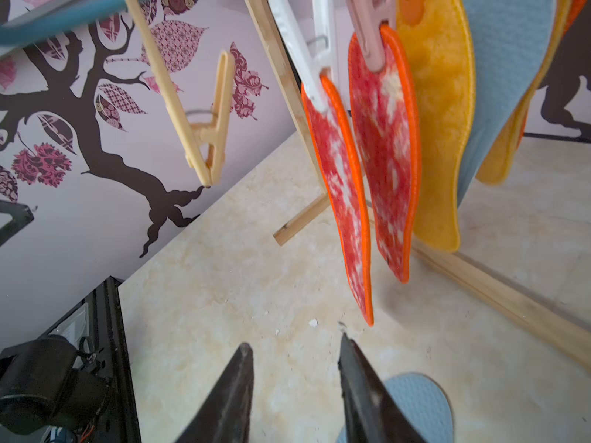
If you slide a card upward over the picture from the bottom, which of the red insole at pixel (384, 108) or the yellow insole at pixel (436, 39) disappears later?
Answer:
The yellow insole
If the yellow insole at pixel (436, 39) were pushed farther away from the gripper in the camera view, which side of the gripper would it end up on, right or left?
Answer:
Right
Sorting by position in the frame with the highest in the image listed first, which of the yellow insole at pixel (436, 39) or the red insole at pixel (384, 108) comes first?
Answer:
The yellow insole
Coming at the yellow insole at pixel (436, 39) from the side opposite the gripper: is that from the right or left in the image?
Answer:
Right
